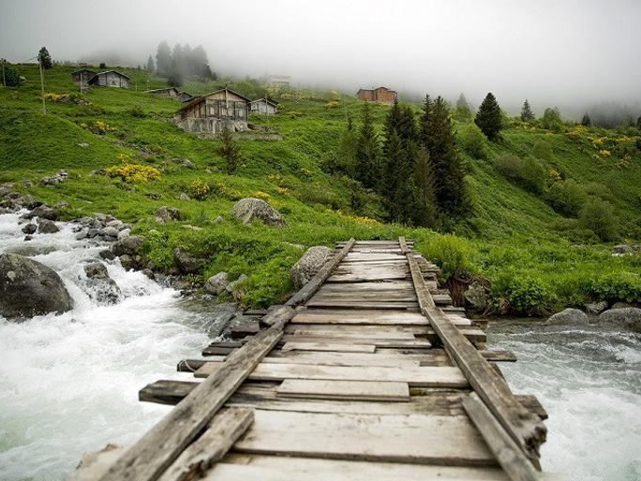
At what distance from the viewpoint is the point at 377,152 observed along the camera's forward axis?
41.1 metres

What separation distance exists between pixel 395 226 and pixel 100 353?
1409cm

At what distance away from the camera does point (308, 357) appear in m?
4.37

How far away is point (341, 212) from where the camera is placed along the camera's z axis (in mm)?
28939

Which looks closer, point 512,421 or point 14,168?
point 512,421

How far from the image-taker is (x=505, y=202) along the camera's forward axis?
42144 millimetres

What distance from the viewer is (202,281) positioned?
13.8 metres

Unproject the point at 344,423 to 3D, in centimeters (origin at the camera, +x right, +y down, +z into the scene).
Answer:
(18, 139, 297)

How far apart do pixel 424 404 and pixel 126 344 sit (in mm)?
8454

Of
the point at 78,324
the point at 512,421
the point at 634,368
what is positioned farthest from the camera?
the point at 78,324

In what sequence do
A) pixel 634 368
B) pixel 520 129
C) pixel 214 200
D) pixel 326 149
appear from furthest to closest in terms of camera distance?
pixel 520 129 > pixel 326 149 > pixel 214 200 > pixel 634 368

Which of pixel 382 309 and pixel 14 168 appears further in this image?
pixel 14 168

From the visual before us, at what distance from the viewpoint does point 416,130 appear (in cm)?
4165

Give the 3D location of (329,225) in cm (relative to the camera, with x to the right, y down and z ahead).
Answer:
(50, -82, 2137)

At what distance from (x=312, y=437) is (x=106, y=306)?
11108 mm

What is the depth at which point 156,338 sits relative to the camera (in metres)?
9.81

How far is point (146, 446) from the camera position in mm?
2500

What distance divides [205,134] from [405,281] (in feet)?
140

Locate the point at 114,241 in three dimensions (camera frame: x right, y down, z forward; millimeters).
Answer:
(-8391, 37, 16054)

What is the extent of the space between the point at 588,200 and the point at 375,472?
162 ft

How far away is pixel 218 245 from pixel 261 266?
238 centimetres

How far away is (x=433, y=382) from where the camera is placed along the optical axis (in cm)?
358

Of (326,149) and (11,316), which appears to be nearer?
(11,316)
